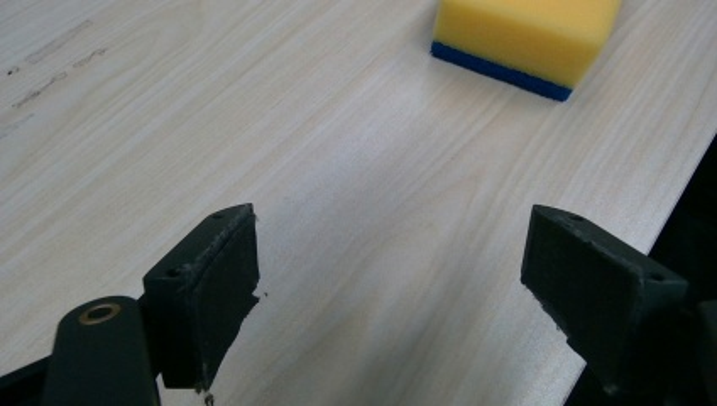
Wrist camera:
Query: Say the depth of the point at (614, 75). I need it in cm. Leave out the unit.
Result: 17.5
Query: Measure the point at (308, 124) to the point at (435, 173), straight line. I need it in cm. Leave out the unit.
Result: 6.3
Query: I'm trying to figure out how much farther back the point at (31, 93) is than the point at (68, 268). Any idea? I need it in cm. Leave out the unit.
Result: 3.8
